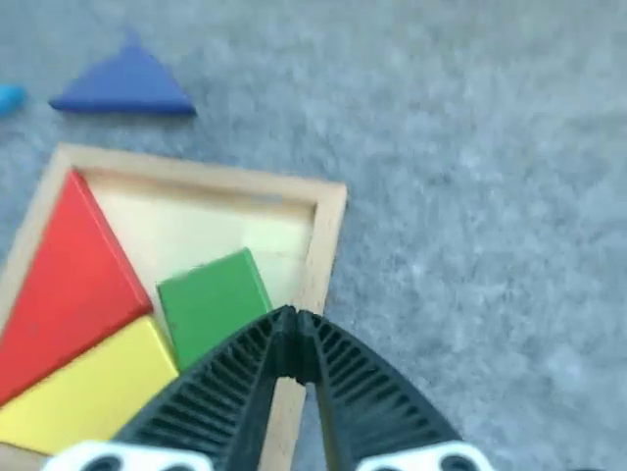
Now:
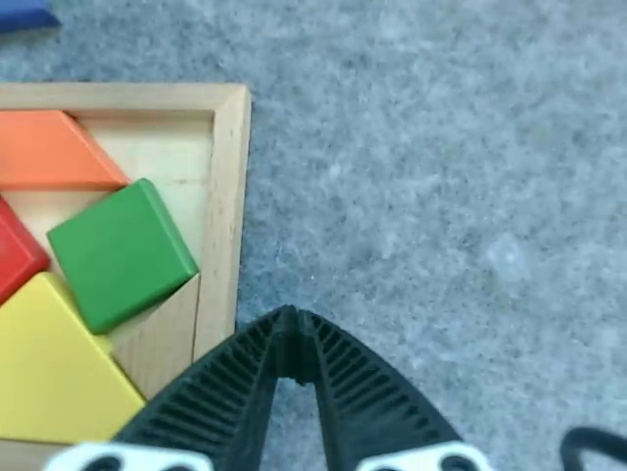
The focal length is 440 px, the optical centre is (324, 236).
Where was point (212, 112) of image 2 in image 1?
[315, 202]
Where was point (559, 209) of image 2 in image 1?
[613, 332]
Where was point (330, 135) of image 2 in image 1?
[411, 238]
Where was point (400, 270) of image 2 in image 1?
[464, 364]
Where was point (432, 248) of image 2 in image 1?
[495, 349]
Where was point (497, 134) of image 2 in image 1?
[558, 259]
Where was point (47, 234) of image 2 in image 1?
[157, 285]
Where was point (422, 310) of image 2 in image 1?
[483, 405]
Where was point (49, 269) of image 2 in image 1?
[153, 315]
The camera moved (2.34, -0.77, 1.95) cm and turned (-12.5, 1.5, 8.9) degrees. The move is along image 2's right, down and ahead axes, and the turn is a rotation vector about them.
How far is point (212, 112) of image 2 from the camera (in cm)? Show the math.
Match in image 1: (315, 202)
Lens distortion: small
Without the rotation = (315, 202) rotated by (12.5, -1.5, -8.9) degrees = (290, 105)
Shift in x = 290 - 212 = 78 px
Pixels from centre = 290 - 324 = -34 px
Depth = (focal length * move right - pixels from centre * move ahead) / shift = (440 * 2.34 - (-34) * 1.95) / 78 = (1029.6 - (-66.3)) / 78 = 1095.9 / 78 = 14.1 cm
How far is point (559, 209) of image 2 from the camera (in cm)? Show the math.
Match in image 1: (613, 332)
Lens distortion: small
Without the rotation = (613, 332) rotated by (12.5, -1.5, -8.9) degrees = (597, 191)
Shift in x = 597 - 559 = 38 px
Pixels from centre = 597 - 324 = 273 px
Depth = (focal length * move right - pixels from centre * move ahead) / shift = (440 * 2.34 - 273 * 1.95) / 38 = (1029.6 - 532.35) / 38 = 497.25 / 38 = 13.1 cm
